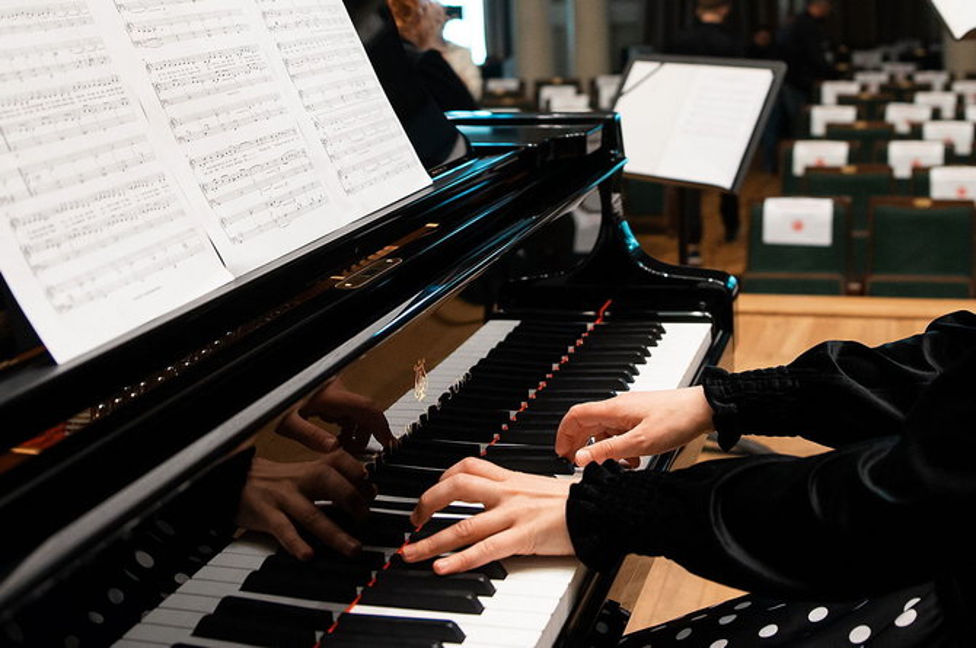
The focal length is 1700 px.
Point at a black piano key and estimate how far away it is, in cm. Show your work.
Pixel: (423, 599)
Edge pixels: (361, 594), (484, 606)
Span in the image = sqrt((484 - 361)**2 + (606 - 594)**2) = 124 px
True span ~ 8.5 cm
Depth = focal length * true span / span in the image = 1700 * 8.5 / 124 = 116.5 cm
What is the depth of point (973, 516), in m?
1.09
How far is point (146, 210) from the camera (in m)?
1.17
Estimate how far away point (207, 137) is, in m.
1.25
